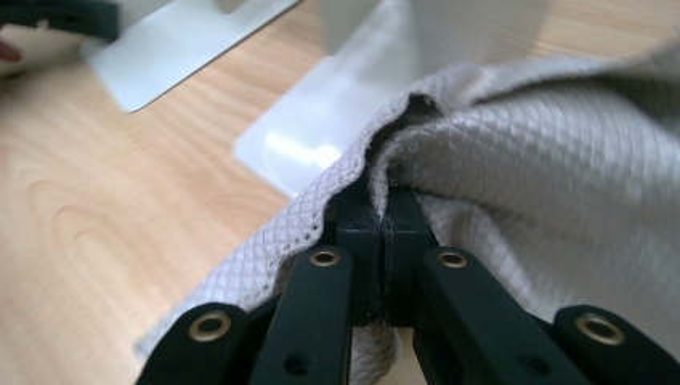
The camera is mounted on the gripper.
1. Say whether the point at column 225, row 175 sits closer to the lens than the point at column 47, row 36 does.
Yep
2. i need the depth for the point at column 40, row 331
0.140 meters
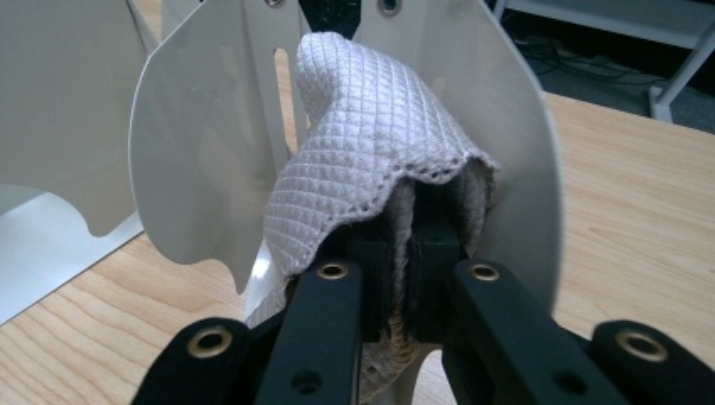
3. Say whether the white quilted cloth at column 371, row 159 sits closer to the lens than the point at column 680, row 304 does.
Yep
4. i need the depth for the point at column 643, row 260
0.247 meters
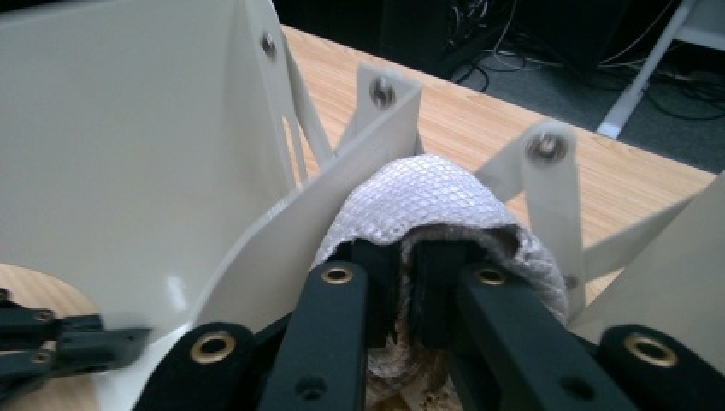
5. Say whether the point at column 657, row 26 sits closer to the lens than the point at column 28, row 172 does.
Nope
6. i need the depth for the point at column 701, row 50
1.503 meters
